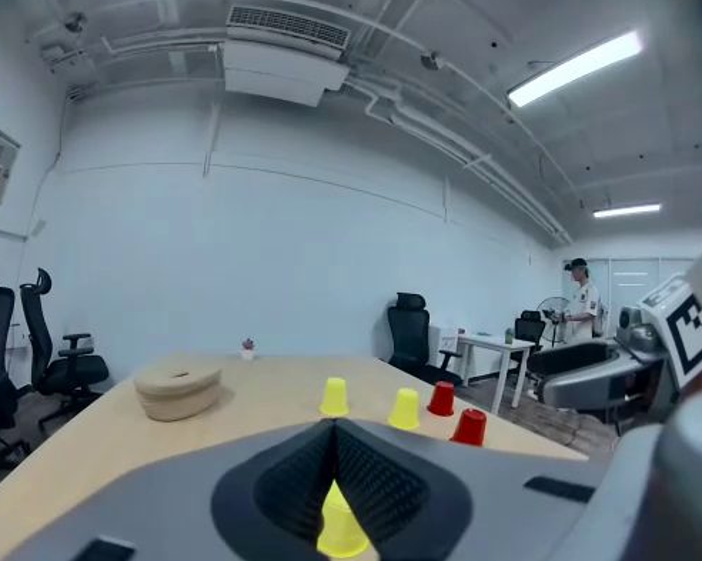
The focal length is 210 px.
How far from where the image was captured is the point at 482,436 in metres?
0.323

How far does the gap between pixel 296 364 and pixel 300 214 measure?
141.3 centimetres

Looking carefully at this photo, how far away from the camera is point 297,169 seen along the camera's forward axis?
187.5 centimetres

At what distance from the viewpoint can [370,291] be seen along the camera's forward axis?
206.9 centimetres

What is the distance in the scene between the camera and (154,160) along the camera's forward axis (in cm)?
134.6

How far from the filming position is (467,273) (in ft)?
8.764

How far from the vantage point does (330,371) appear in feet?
2.485

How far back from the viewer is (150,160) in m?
1.329

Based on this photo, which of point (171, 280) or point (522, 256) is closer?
point (171, 280)

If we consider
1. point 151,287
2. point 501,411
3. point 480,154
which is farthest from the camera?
point 480,154

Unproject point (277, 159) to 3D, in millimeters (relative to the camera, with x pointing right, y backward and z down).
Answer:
(-640, -1807, -1128)

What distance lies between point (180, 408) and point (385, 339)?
6.484 feet

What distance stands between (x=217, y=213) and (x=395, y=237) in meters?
1.683

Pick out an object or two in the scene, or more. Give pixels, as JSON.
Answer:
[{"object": "yellow cup", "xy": [340, 524]}]

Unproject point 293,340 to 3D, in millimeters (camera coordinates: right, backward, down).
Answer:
(-491, -1735, 508)

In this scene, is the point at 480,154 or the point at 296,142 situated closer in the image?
the point at 296,142

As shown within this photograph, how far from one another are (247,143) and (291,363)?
1.969m

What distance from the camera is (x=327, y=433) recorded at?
0.087 meters
